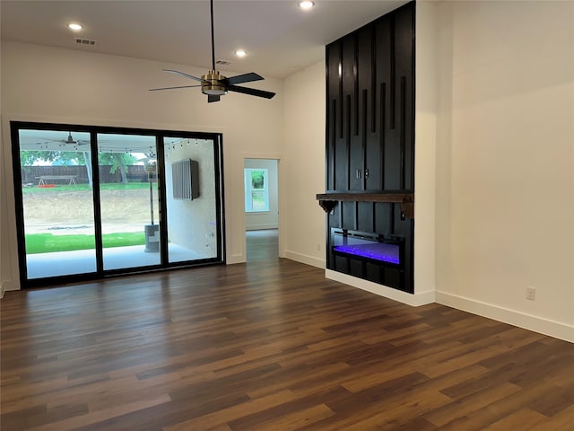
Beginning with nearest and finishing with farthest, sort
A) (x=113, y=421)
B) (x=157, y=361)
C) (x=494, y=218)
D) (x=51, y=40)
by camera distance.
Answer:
(x=113, y=421) < (x=157, y=361) < (x=494, y=218) < (x=51, y=40)

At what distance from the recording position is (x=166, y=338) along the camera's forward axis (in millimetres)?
3754

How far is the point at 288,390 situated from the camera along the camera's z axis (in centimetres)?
278

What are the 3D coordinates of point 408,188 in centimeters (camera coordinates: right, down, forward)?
(144, -32, 466)

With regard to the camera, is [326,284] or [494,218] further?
[326,284]

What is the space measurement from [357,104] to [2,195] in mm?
5174

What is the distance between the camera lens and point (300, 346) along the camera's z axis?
3.54 meters

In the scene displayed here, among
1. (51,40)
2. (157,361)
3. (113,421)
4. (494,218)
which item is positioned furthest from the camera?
(51,40)

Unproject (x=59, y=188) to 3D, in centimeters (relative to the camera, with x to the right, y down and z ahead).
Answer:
(-353, -43, 610)

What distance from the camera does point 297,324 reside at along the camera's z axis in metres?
4.10

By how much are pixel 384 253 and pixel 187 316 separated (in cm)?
258

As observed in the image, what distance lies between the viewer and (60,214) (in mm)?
6156

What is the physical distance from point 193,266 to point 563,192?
5706mm

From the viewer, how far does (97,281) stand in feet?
20.3

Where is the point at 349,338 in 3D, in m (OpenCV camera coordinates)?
(0.59, 1.16, 3.71)

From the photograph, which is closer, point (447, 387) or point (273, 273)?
point (447, 387)

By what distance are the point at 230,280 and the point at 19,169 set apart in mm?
3477

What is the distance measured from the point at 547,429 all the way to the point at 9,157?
22.1ft

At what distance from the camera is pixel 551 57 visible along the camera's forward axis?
11.9 ft

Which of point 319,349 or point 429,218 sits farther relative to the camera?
point 429,218

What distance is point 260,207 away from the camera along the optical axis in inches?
563

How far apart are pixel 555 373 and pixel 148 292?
15.4ft

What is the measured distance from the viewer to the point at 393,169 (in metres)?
4.85
